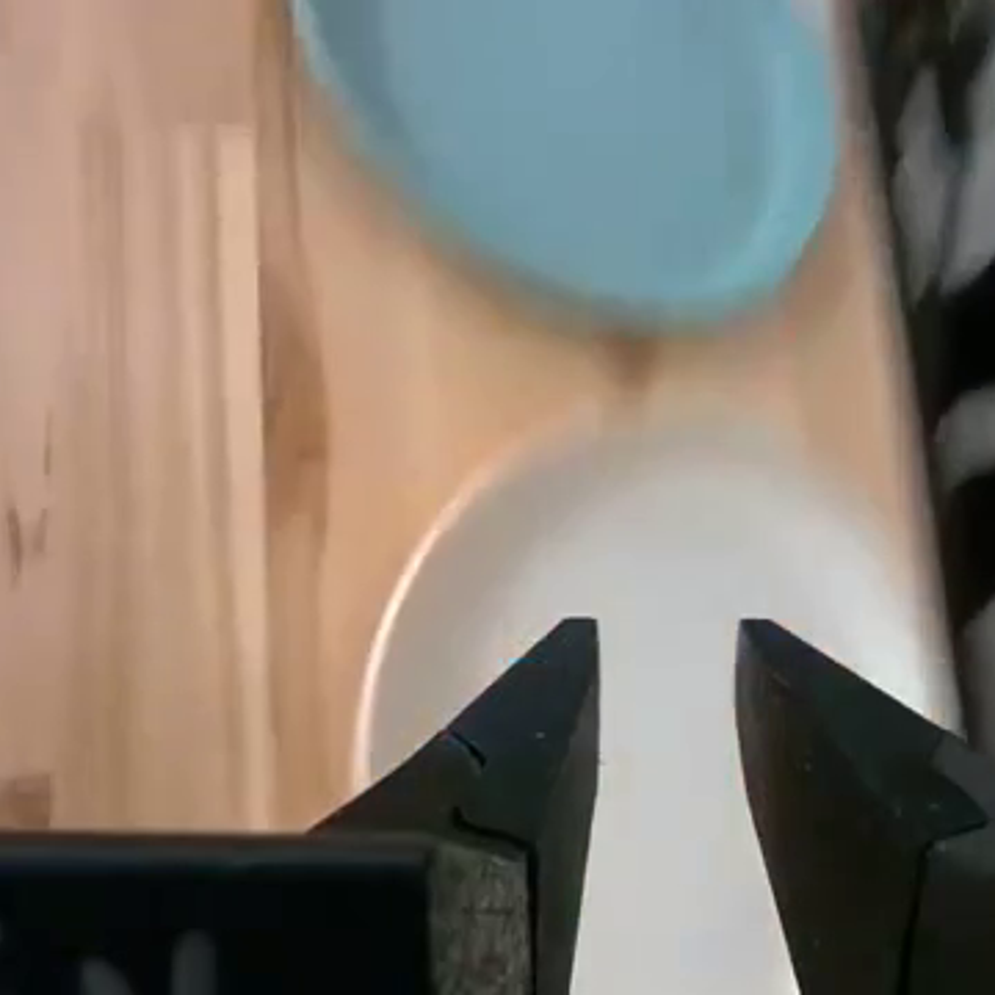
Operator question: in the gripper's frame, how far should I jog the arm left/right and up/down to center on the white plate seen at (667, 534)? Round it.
right: 1 centimetre, down: 5 centimetres
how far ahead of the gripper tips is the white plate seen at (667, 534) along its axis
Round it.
17 centimetres
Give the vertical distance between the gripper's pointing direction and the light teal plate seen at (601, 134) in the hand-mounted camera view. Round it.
up: 7 centimetres
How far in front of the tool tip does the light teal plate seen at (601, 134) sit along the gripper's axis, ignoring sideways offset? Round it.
22 centimetres
